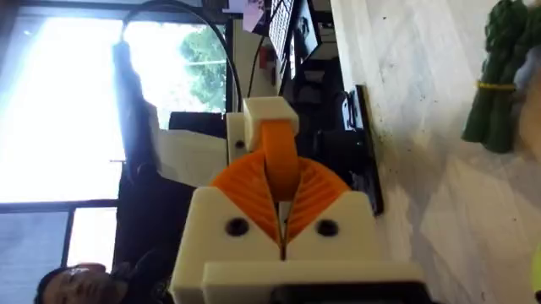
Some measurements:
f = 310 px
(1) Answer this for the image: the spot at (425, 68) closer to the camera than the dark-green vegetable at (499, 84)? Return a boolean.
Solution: false
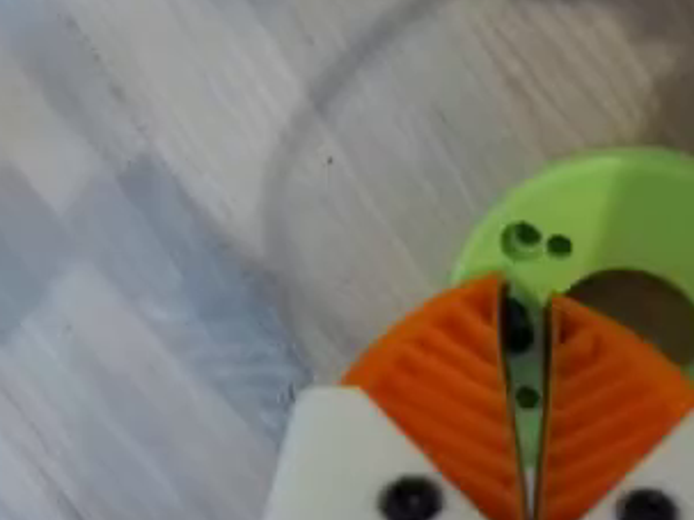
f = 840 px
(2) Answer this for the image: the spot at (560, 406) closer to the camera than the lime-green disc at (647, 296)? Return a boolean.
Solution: true
